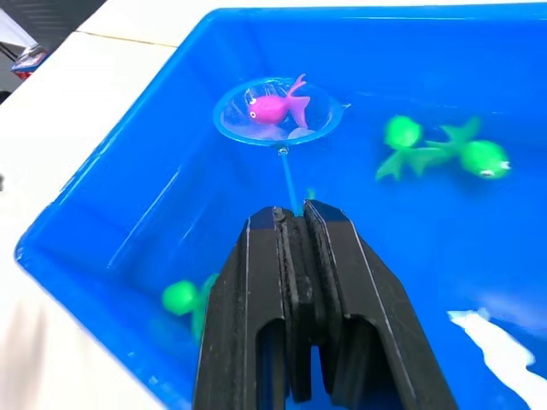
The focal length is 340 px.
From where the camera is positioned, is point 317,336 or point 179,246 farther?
point 179,246

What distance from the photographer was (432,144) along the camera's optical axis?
0.582 feet

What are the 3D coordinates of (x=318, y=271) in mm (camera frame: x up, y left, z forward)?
(-14, -9, 67)

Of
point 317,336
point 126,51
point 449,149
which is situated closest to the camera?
point 317,336

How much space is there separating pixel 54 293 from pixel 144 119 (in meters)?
0.106

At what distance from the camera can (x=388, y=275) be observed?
6.3 centimetres

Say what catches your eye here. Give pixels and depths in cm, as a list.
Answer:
- fish (275, 108): 19.0 cm

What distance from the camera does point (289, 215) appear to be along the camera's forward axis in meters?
0.081

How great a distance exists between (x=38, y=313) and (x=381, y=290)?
10.49 inches

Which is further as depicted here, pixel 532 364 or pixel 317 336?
pixel 532 364

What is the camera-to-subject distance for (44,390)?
0.206 meters

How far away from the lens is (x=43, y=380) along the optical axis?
0.210m

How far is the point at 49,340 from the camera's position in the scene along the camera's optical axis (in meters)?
0.222

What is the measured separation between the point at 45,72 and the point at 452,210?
564 millimetres

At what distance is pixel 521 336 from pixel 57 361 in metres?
0.255

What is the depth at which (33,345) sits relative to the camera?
22.6cm

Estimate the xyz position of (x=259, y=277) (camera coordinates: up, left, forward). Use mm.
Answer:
(-14, 3, 62)

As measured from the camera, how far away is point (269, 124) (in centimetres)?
19.0
